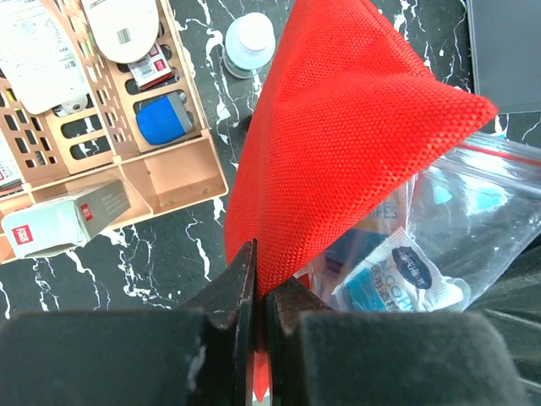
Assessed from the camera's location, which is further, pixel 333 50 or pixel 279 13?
pixel 279 13

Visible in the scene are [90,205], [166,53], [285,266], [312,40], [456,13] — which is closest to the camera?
[285,266]

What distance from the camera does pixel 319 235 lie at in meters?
0.09

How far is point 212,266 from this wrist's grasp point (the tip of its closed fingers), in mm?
276

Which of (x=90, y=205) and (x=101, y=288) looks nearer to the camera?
(x=90, y=205)

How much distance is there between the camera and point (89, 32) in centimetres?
31.6

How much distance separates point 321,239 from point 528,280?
73mm

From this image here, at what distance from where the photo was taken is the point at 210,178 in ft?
1.27

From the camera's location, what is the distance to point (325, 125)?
9.4 centimetres

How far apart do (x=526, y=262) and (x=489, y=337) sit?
9.8 cm

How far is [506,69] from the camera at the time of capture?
1.138ft

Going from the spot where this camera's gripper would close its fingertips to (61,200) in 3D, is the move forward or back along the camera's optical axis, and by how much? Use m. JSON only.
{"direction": "forward", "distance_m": 0.094}

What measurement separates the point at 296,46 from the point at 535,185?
9.9 cm

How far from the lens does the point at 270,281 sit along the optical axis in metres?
0.10

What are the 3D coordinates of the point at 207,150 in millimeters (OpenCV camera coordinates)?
(-65, -62, 378)

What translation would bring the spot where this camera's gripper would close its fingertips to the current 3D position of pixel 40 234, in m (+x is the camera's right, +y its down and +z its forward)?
(-0.160, 0.002, 0.089)

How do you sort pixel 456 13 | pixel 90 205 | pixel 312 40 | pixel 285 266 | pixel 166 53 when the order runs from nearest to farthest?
pixel 285 266
pixel 312 40
pixel 90 205
pixel 166 53
pixel 456 13

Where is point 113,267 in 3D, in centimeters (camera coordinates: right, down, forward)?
(-18.1, 7.5, 39.7)

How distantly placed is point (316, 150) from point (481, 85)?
403mm

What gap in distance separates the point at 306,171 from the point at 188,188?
30.8 cm

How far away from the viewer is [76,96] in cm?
33.4

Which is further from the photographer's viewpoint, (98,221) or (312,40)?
(98,221)

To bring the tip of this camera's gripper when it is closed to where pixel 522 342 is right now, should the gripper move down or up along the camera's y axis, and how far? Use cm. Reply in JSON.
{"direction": "down", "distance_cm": 2.7}

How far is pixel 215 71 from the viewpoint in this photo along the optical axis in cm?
36.4

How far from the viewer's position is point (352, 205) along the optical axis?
0.08 metres

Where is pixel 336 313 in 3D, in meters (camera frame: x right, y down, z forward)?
(0.007, 0.011, 0.033)

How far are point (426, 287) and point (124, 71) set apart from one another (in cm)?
35.5
